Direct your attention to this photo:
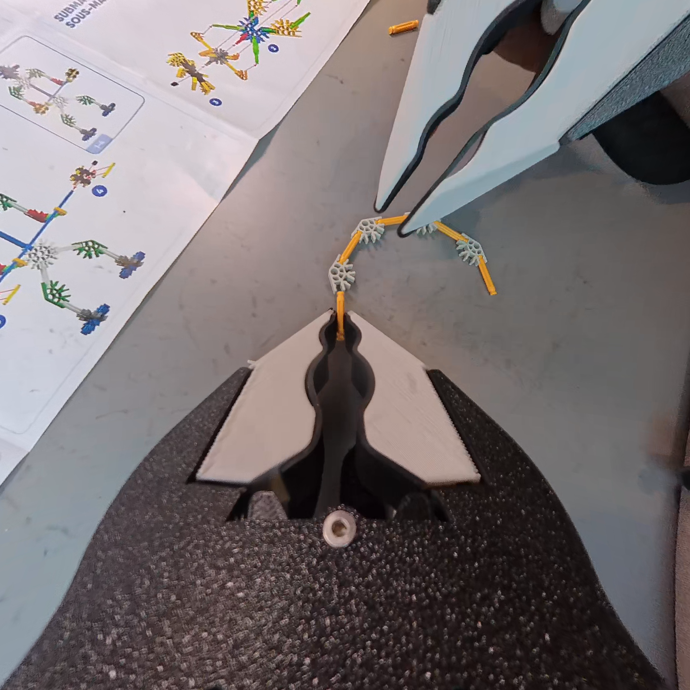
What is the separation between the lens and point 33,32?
163 millimetres

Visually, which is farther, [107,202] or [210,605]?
[107,202]

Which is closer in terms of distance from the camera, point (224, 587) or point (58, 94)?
point (224, 587)

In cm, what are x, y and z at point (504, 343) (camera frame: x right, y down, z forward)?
(9.3, -0.1, 17.0)

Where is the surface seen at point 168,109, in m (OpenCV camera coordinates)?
(-0.101, -0.135, 0.167)

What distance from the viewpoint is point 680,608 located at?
143mm

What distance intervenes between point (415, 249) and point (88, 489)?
0.648 feet

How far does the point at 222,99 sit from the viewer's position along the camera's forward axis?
17.5 cm

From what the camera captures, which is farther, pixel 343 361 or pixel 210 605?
pixel 343 361

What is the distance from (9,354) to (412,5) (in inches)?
13.56

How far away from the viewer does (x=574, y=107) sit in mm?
101

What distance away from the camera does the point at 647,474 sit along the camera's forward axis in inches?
6.49

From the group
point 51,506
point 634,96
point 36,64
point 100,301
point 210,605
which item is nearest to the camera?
point 210,605

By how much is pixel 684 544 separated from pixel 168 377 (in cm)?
27.3

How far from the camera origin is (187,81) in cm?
17.4

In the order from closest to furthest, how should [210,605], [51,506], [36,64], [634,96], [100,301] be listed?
[210,605] → [634,96] → [51,506] → [100,301] → [36,64]

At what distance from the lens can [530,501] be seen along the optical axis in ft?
0.20

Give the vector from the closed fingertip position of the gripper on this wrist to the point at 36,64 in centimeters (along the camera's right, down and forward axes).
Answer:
(-17.0, -14.0, 0.7)

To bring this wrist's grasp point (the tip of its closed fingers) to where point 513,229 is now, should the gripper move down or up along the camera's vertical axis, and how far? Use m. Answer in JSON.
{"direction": "up", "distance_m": 0.062}

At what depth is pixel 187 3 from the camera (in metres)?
0.19

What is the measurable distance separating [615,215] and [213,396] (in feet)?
0.93

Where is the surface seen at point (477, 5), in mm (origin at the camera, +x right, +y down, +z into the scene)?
(44, -113, 96)

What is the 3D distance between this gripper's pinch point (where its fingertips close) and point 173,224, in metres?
0.10

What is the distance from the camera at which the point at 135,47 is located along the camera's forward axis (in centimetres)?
17.3

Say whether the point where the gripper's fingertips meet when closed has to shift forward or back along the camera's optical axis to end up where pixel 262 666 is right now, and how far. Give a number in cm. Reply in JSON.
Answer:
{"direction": "back", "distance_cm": 11.5}

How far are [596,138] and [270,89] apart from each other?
242 mm

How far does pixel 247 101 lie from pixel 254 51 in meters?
0.04
